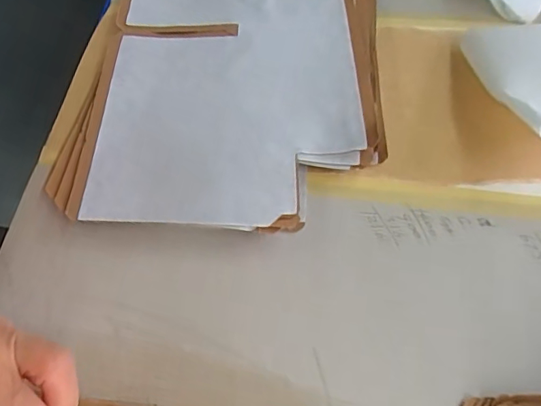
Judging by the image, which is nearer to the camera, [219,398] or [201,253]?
[219,398]

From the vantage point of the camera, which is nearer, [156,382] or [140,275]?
[156,382]

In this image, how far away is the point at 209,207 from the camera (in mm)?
300

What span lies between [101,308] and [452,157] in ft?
0.80

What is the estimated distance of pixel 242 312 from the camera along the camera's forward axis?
0.944 ft

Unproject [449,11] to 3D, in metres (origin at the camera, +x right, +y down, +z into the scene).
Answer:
(0.147, -0.160, 0.420)

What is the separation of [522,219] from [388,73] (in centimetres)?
14.3

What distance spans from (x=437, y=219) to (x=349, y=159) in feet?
0.21

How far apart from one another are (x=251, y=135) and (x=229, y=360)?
14.2 centimetres

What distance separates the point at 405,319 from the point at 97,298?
0.572 ft

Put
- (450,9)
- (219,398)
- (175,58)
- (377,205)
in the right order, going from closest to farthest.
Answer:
(219,398) < (377,205) < (175,58) < (450,9)

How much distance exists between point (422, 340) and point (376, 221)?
2.85 inches

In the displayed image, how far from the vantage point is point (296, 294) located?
0.30m

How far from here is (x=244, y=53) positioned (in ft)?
1.23

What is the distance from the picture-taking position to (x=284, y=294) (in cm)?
29.6

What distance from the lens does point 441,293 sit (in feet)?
0.98

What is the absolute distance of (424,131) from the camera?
1.167 feet

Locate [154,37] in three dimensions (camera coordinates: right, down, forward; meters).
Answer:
(-0.093, -0.132, 0.378)

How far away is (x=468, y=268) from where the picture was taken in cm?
30.7

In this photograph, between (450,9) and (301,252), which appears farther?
(450,9)

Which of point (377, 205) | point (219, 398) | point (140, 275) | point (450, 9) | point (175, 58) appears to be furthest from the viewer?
point (450, 9)

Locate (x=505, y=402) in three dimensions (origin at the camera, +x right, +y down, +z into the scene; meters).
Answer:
(0.111, 0.094, 0.262)

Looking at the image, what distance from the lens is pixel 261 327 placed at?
28.4 centimetres
